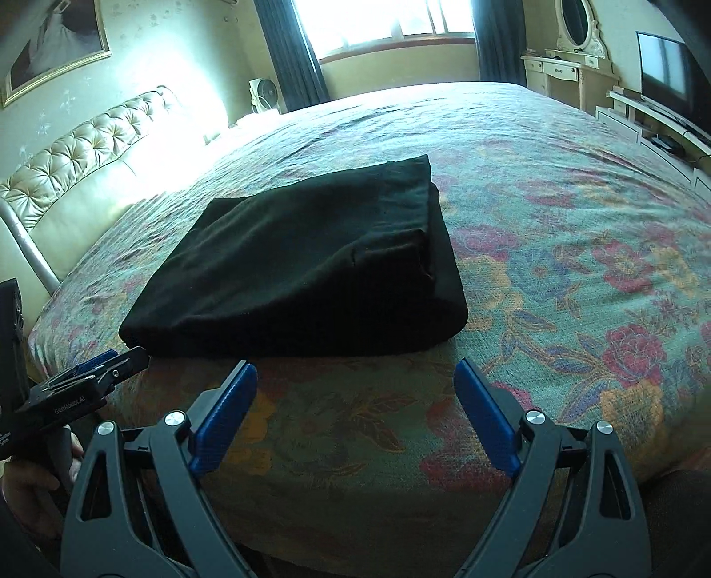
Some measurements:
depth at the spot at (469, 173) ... 321 millimetres
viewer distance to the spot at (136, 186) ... 929 millimetres
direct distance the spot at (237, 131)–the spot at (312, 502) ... 1839 millimetres
